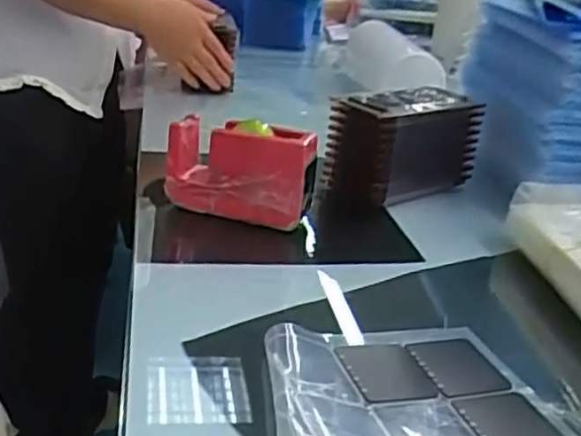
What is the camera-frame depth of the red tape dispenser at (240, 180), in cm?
64.1
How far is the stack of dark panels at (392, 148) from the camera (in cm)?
72.3
